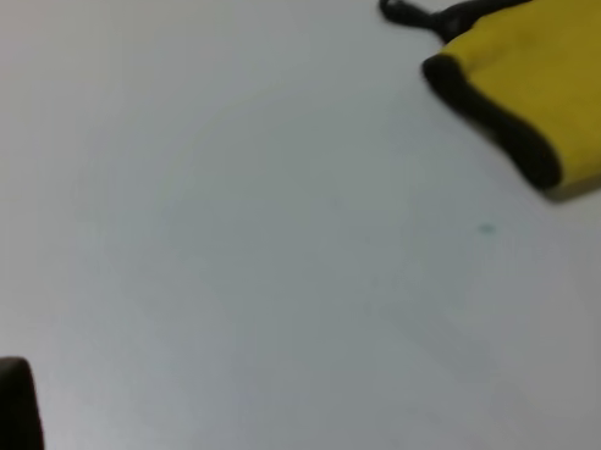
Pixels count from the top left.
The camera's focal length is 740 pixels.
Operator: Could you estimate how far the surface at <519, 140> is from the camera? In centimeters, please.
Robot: 39.9 centimeters, roughly.
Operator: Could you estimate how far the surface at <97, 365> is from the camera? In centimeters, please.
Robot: 35.0 centimeters, roughly.
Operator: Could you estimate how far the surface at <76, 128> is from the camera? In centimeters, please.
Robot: 44.3 centimeters, roughly.
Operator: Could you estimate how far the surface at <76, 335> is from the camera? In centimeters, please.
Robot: 36.0 centimeters, roughly.
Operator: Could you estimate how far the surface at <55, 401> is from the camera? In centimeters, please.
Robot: 34.0 centimeters, roughly.
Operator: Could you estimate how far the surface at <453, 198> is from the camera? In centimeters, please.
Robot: 40.5 centimeters, roughly.
